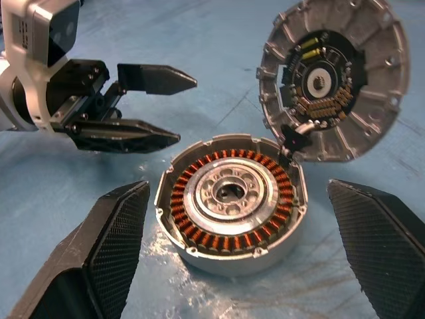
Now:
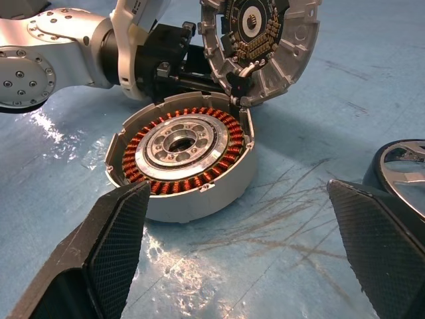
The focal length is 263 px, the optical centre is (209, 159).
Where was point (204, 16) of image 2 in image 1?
[264, 63]
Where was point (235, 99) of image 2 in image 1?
[287, 151]
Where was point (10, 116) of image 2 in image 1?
hidden
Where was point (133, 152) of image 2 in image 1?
[180, 193]
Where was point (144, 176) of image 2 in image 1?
[193, 224]
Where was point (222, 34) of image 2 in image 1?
[282, 84]
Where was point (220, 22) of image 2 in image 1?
[282, 73]
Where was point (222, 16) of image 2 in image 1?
[284, 67]
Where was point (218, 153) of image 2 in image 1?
[269, 210]
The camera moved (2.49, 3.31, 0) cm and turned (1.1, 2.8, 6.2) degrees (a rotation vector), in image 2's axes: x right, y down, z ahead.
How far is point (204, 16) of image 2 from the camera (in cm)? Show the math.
In image 1: (264, 63)
Lens distortion: small
Without the rotation = (264, 63) rotated by (-1.1, -2.8, -6.2) degrees = (240, 65)
Shift in y = 65 − 16 = 49 px
Pixels from centre = 65 − 159 = -94 px
Depth = (focal length × move down − pixels from centre × move ahead) / shift = (263 × 3.31 − (-94) × 0) / 49 = (870.53 − 0) / 49 = 870.53 / 49 = 17.8 cm
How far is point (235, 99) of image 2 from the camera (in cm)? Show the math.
In image 1: (287, 151)
Lens distortion: small
Without the rotation = (287, 151) rotated by (-1.1, -2.8, -6.2) degrees = (272, 149)
Shift in y = 149 − 99 = 50 px
Pixels from centre = 149 − 159 = -10 px
Depth = (focal length × move down − pixels from centre × move ahead) / shift = (263 × 3.31 − (-10) × 0) / 50 = (870.53 − 0) / 50 = 870.53 / 50 = 17.4 cm
